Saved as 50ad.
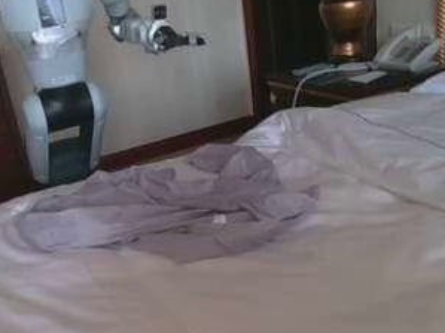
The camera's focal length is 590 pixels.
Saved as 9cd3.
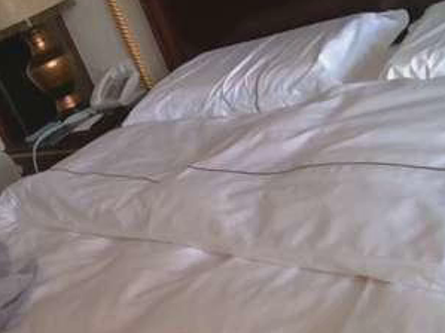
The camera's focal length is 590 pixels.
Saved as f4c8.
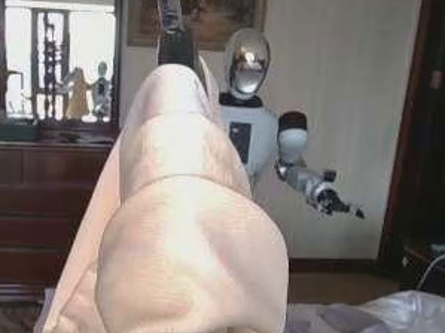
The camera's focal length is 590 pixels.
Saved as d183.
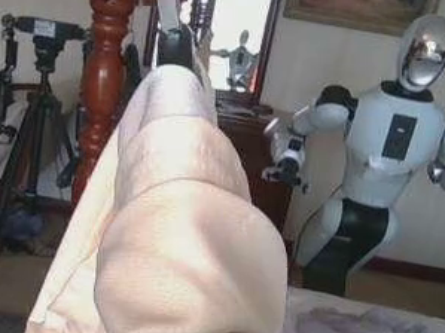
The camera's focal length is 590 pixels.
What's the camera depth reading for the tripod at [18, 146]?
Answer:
187.1 centimetres
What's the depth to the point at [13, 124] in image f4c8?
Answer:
291.2 centimetres
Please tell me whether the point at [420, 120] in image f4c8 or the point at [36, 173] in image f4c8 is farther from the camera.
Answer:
the point at [420, 120] in image f4c8
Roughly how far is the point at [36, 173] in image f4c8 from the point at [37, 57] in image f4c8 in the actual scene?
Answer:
70.7 centimetres
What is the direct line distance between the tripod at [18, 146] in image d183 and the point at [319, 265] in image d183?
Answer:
125.7 centimetres
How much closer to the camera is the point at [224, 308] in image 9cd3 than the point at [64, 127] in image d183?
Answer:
224.9 centimetres
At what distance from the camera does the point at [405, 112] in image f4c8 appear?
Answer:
391.8 centimetres
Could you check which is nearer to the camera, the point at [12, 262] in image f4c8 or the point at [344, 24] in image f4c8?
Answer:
the point at [12, 262] in image f4c8
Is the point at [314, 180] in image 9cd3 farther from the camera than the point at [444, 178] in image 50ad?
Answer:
no
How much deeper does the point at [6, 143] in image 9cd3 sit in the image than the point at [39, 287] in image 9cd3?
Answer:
254.3 centimetres
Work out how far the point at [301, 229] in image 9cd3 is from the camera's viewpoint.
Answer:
87.5 centimetres
